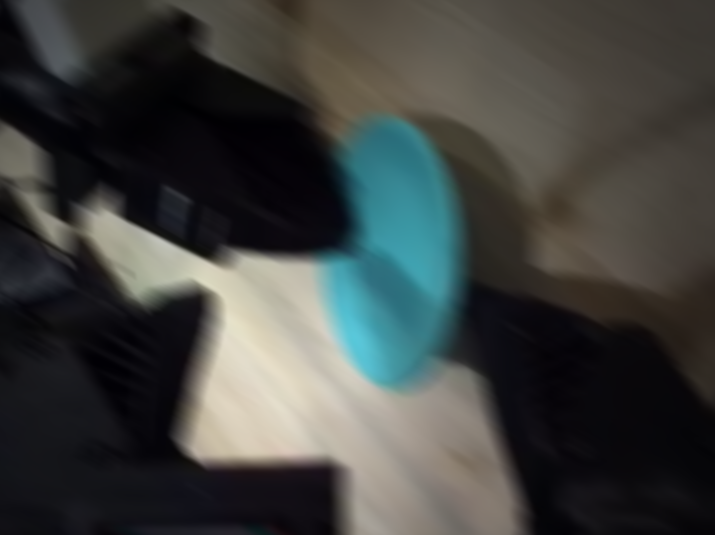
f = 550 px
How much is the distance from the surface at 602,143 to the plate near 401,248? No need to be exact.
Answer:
It's about 0.08 metres.
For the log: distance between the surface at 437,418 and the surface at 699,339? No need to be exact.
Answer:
I'd say 0.12 metres.
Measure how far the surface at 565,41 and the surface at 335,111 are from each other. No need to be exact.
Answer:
About 0.11 metres.
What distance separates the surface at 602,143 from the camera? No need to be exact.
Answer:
About 0.19 metres.
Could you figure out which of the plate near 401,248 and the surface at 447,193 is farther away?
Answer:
The plate near 401,248, by depth.
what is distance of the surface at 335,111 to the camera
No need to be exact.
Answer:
It's roughly 0.27 metres from the lens.
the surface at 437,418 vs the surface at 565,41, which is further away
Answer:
The surface at 437,418 is further.
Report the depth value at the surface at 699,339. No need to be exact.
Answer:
It's roughly 0.19 metres from the lens.
